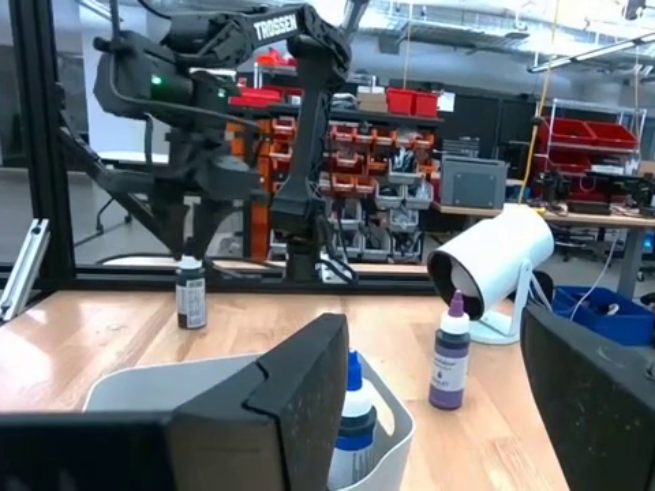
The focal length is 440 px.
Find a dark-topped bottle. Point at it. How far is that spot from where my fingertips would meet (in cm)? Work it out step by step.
Where the fingertips would meet: at (437, 322), depth ≈ 10.9 cm
Dark-topped bottle: at (190, 295), depth ≈ 55.2 cm
Ahead = object depth − fingertip depth = 55.2 − 10.9 = 44.3 cm
Right of the fingertips ≈ -26.8 cm
Down from the fingertips ≈ 4.2 cm
Distance = √(ahead² + right² + down²) = √(44.3² + (-26.8)² + 4.2²) = 51.9 cm
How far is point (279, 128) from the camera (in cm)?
234.6
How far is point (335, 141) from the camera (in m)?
2.305
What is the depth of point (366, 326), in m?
0.624
